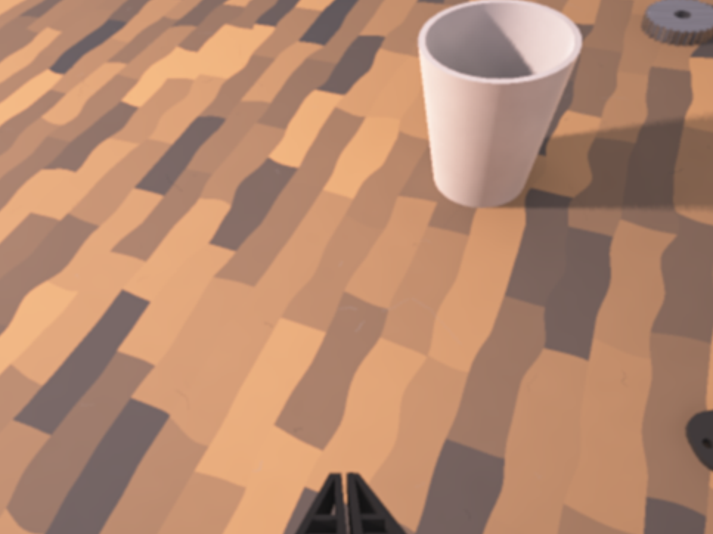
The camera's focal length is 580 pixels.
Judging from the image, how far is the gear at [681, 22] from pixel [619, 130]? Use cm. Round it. Around 12 centimetres
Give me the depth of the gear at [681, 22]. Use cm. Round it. Around 40 centimetres
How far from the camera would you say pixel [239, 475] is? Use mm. Around 234 millimetres
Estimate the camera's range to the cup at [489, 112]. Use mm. Around 260 millimetres
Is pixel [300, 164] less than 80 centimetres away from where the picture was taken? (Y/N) Y
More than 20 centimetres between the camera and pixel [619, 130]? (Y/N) Y
